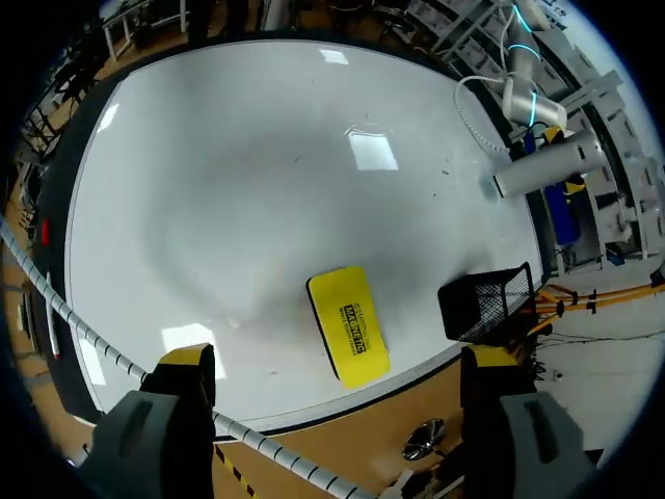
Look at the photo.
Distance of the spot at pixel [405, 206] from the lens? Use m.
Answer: 0.251 m
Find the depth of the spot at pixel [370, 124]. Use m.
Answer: 0.260 m
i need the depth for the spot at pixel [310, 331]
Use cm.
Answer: 19.6 cm
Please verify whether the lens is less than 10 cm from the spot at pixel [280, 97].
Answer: No
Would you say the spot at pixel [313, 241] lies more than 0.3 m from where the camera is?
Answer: No
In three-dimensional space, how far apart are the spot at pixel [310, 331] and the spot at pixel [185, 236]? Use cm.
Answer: 15.2 cm
